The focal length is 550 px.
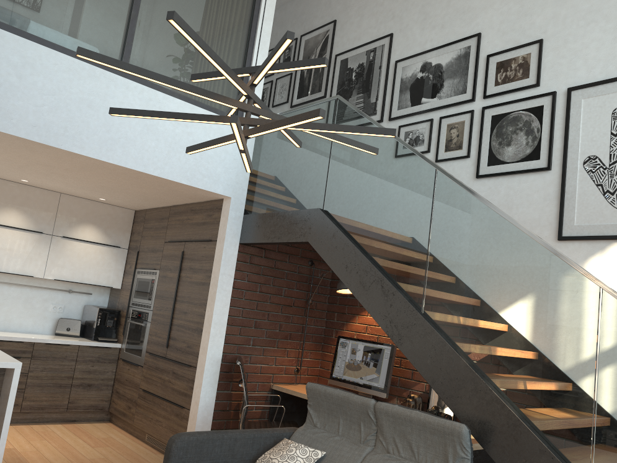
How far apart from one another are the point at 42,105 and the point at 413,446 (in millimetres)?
3408

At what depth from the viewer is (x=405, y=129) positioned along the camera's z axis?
5.41m

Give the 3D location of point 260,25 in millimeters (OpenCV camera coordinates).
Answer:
(-459, -1983, 5294)

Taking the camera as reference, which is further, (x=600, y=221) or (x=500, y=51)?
(x=500, y=51)

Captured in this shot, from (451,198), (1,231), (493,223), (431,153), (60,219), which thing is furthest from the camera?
(60,219)

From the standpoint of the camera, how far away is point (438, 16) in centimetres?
541

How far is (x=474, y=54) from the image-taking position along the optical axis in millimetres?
4963

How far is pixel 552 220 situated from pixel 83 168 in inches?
149

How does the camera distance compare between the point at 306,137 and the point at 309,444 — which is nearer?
the point at 309,444

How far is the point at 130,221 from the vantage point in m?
6.54

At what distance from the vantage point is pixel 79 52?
1.72 m

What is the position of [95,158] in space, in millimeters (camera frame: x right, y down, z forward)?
(-1631, -559, 4221)

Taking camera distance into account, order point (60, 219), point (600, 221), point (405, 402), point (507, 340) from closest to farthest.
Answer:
point (507, 340) < point (600, 221) < point (405, 402) < point (60, 219)

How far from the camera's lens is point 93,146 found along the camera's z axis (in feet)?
13.8

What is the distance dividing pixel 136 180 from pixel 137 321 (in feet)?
7.56

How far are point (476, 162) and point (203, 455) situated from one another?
3186 mm

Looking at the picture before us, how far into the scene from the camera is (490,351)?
120 inches

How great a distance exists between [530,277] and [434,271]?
627mm

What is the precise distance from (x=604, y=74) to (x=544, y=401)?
259 cm

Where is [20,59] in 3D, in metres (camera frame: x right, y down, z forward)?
(-2.04, -1.21, 3.89)

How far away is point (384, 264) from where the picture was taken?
3.76 metres

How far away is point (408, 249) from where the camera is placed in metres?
3.62

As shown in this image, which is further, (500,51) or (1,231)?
(1,231)
